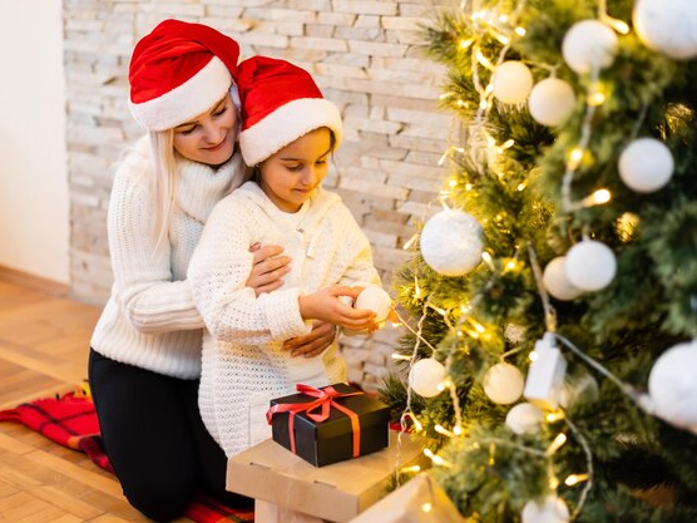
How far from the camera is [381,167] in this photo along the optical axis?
255 centimetres

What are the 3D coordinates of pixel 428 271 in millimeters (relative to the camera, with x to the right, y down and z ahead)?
(122, 15, 1519)

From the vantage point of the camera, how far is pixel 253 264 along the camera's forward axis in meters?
1.76

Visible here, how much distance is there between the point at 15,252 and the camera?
3545 millimetres

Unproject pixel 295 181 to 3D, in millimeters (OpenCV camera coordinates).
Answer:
(-95, -142, 1753)

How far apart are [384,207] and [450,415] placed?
1.11m

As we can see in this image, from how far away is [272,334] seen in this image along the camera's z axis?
1.70m

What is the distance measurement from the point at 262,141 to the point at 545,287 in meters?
0.67

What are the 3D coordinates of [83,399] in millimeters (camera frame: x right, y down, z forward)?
(-681, 354, 2531)

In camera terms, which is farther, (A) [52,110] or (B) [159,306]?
(A) [52,110]

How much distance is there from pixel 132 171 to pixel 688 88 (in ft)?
3.52

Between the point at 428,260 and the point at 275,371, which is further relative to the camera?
the point at 275,371

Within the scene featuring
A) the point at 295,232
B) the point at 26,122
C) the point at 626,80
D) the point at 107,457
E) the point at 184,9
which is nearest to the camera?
the point at 626,80

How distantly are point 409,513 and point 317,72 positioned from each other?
1.55 meters

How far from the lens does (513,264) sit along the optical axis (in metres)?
1.29

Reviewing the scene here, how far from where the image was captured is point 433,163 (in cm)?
246

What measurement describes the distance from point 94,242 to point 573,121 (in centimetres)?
240

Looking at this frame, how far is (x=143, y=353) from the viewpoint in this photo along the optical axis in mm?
2023

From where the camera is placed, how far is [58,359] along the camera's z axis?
9.25 feet

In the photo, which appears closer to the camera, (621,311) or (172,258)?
(621,311)

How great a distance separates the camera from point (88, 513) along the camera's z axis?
1974mm

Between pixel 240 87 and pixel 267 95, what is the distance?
0.35ft

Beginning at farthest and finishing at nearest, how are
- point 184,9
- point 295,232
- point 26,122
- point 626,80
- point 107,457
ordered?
point 26,122 > point 184,9 > point 107,457 > point 295,232 > point 626,80
